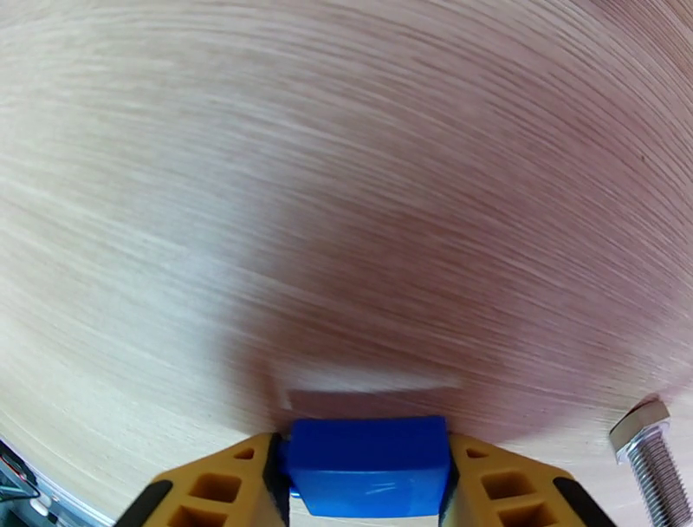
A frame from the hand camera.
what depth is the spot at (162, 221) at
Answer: ~6.1cm
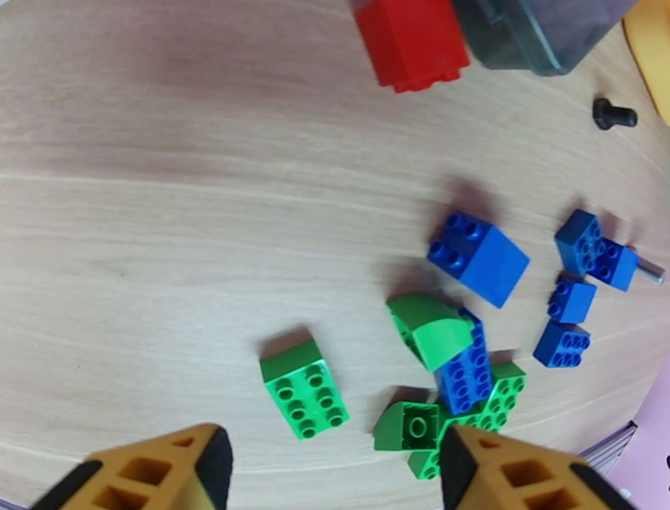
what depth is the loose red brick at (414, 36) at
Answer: ~12.8cm
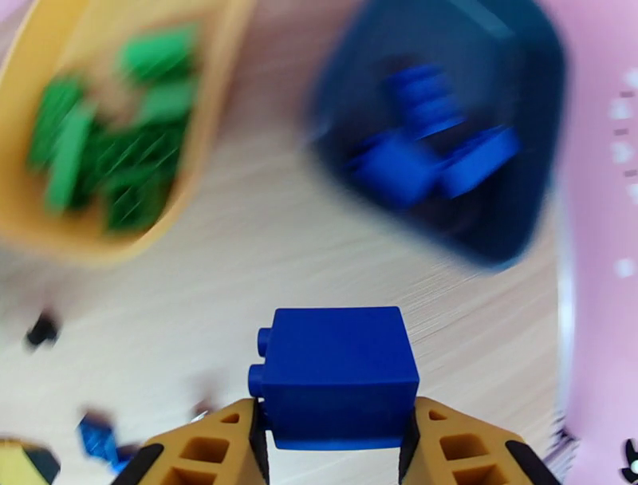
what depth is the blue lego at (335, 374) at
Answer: ~7.8cm
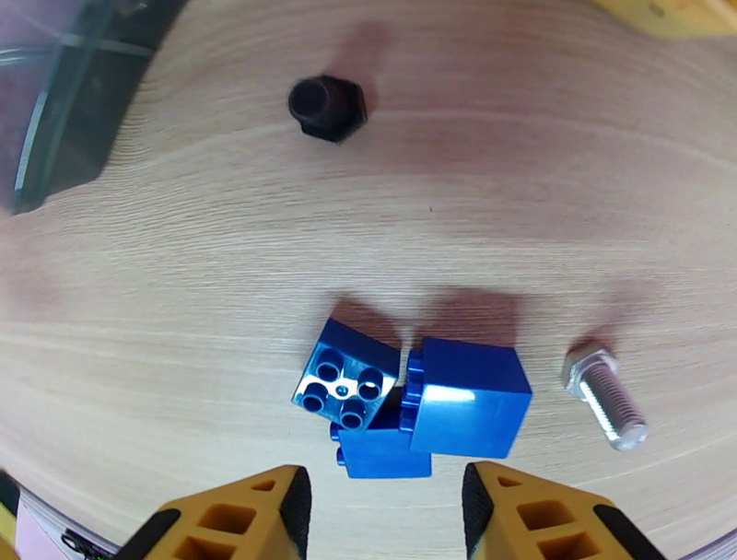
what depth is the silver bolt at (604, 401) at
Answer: ~12.1cm
